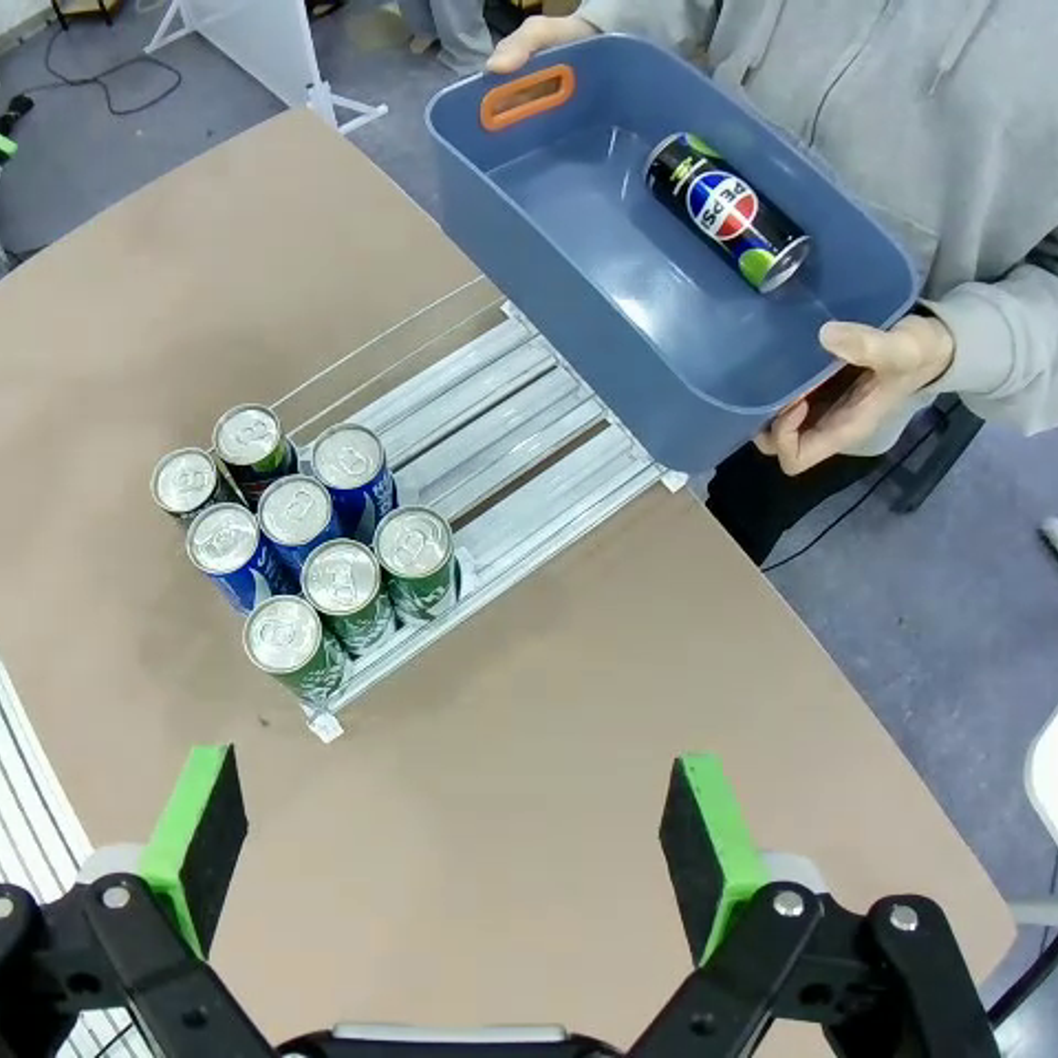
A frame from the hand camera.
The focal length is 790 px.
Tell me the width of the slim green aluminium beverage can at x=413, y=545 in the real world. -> About 4.4 cm.
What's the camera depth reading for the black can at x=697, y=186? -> About 48.0 cm.
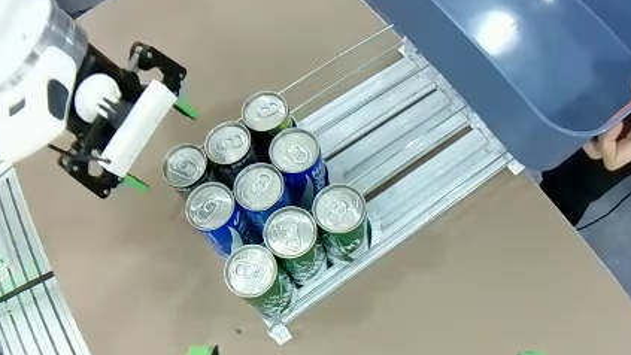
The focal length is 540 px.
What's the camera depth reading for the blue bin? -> About 50.6 cm.
